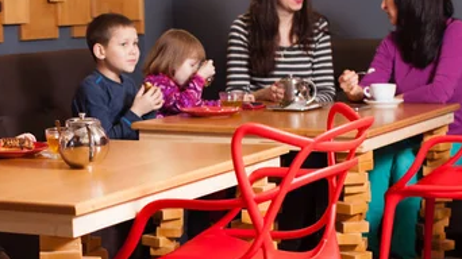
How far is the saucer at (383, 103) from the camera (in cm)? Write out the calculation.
Edges: (364, 103), (402, 101)
Physical span ≈ 12.9 cm
Apparent span = sqrt((402 - 364)^2 + (103 - 101)^2) = 38 px
Focal length ≈ 1130 px
Distance = focal length * physical span / apparent span = 1130 * 12.9 / 38 = 383.6 cm
